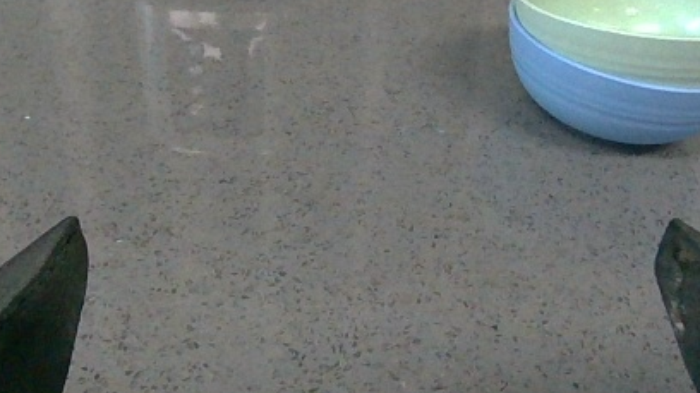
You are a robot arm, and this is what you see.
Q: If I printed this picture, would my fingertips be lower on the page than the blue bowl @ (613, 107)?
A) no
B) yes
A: B
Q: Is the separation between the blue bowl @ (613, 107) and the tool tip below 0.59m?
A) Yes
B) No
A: A
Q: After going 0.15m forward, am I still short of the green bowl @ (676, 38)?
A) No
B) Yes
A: B
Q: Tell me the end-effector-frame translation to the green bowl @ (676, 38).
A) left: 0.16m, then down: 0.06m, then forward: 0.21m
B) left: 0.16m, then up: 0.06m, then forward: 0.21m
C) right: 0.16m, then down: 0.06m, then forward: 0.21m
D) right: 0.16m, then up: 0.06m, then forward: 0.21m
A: C
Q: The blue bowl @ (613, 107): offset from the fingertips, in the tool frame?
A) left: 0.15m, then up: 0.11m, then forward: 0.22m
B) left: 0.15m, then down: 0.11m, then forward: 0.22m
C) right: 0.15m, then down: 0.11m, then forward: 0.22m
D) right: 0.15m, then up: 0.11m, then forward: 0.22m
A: C
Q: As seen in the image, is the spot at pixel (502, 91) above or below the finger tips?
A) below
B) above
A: B
